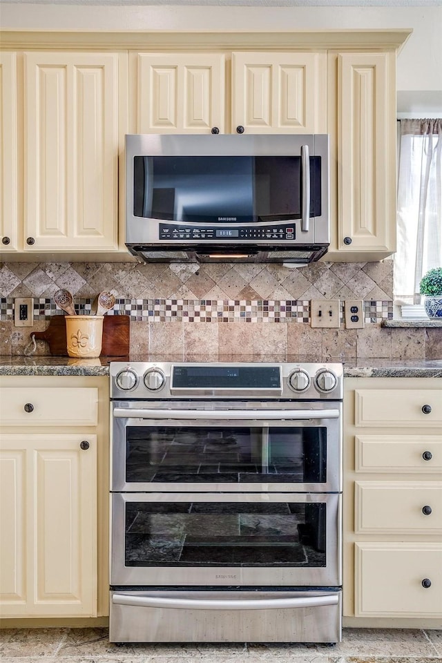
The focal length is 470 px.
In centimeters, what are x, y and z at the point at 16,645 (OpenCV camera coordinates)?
(-73, 112, 166)

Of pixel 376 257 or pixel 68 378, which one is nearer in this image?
pixel 68 378

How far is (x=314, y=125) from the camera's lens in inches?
75.1

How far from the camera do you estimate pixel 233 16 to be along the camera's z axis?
224 cm

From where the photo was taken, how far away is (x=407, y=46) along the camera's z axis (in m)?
2.24

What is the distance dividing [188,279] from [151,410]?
0.81 metres

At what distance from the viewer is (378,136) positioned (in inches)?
75.0

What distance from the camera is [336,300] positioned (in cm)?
222

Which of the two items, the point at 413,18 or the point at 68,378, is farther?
the point at 413,18

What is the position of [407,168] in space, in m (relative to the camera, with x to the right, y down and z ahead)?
(0.96, -0.84, 2.41)

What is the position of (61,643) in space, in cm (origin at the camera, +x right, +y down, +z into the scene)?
(-57, 111, 167)

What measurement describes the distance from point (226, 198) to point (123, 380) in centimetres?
82

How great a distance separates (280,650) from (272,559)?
0.31m

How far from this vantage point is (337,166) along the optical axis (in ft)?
6.32

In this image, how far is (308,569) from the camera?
1626mm

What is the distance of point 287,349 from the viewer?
2.21 m

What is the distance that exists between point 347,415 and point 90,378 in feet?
3.02

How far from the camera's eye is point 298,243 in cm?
184

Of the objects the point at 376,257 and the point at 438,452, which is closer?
the point at 438,452

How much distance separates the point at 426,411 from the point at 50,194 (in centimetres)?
168

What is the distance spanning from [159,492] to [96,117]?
150 centimetres
